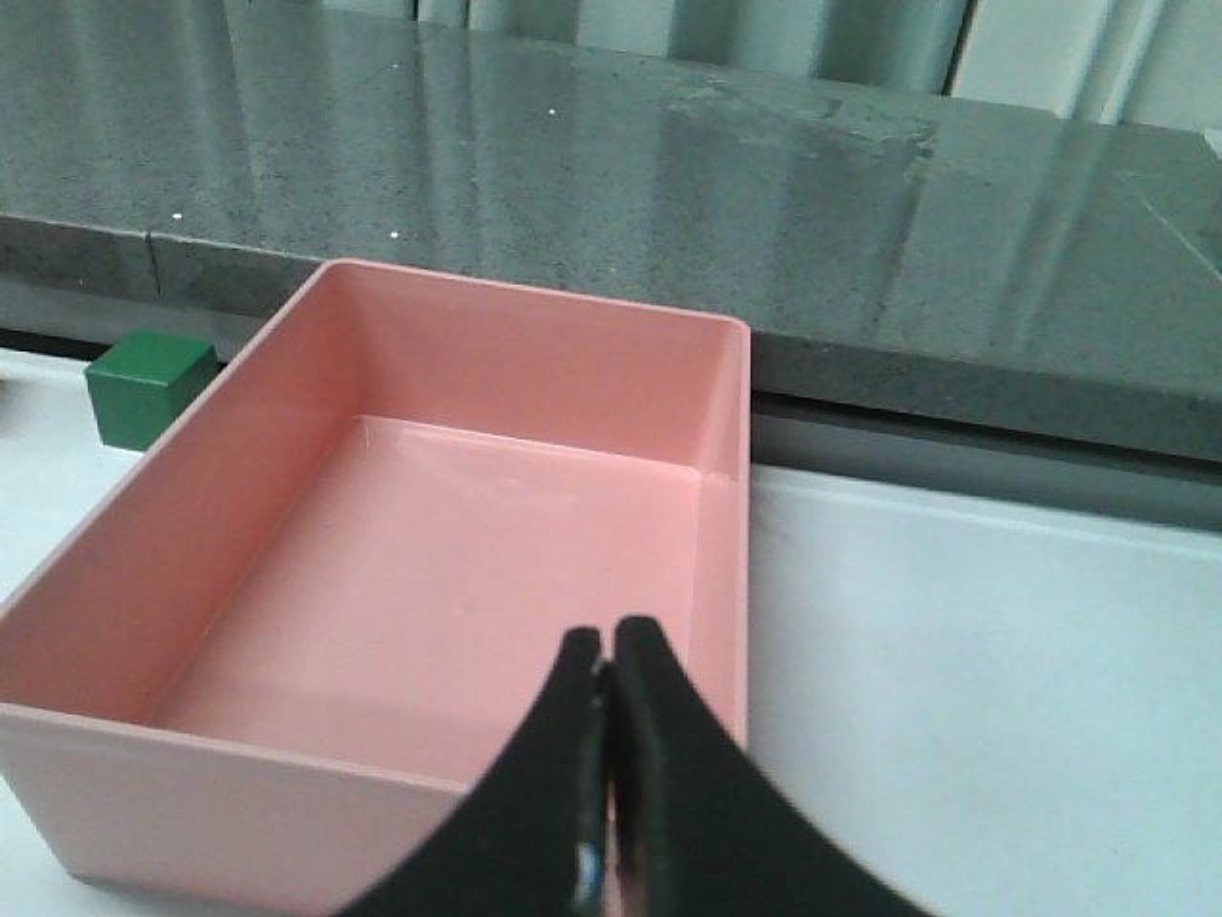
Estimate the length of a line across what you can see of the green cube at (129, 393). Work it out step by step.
Physical size ≈ 6.6 cm
Edge pixels: (98, 425), (184, 339)
Apparent size = sqrt((184 - 98)^2 + (425 - 339)^2) = 122 px
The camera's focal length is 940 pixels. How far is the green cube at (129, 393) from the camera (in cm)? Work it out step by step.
Distance = focal length * physical size / apparent size = 940 * 6.6 / 122 = 50.9 cm
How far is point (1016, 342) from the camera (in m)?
0.559
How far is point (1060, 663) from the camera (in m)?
0.479
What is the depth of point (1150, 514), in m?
0.585
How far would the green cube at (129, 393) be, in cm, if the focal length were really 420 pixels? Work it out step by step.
Distance = focal length * physical size / apparent size = 420 * 6.6 / 122 = 22.7 cm
